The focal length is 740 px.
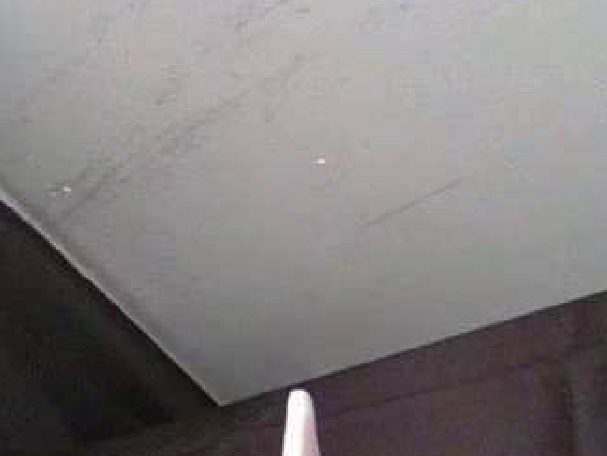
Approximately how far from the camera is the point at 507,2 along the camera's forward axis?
0.651 meters

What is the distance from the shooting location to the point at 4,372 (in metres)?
0.966

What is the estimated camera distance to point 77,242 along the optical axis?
995 millimetres

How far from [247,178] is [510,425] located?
0.511 metres

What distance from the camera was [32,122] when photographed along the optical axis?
88.3 centimetres

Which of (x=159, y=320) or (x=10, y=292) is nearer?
(x=10, y=292)

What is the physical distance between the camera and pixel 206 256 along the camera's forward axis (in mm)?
934

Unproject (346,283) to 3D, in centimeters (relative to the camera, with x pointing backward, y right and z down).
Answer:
(-89.2, 4.9, 6.7)

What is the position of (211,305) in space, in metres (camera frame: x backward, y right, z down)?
(-0.991, -0.125, 0.105)

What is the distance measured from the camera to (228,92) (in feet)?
2.547

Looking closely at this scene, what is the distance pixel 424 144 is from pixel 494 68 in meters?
0.100

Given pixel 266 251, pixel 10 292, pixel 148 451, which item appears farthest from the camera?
pixel 10 292

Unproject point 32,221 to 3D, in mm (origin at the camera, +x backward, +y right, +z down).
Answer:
(-982, -374, -10)

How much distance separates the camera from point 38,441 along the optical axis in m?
0.985

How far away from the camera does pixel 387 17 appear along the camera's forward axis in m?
0.684

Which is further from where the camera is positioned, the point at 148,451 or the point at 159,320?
the point at 159,320

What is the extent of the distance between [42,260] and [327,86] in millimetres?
471

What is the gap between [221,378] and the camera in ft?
3.555

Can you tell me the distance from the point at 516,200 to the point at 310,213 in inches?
8.56

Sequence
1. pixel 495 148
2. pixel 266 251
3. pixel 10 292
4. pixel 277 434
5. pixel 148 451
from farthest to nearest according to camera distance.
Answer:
pixel 10 292 > pixel 266 251 > pixel 495 148 > pixel 148 451 > pixel 277 434

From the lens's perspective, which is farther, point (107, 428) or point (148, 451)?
point (107, 428)

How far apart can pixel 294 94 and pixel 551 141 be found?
0.807ft

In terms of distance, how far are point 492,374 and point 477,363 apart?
0.015 meters
